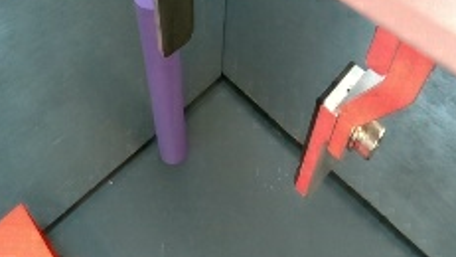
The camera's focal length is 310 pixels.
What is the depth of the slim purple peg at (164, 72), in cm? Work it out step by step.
True span ≈ 3.3 cm
Opposite edges: (146, 76), (181, 70)
Span in the image = √((181 - 146)² + (76 - 70)²) = 36 px
Distance from the camera = focal length × true span / span in the image = 310 × 3.3 / 36 = 28.4 cm
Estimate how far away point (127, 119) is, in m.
0.35
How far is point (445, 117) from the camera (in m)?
0.29
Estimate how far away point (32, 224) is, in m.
0.27
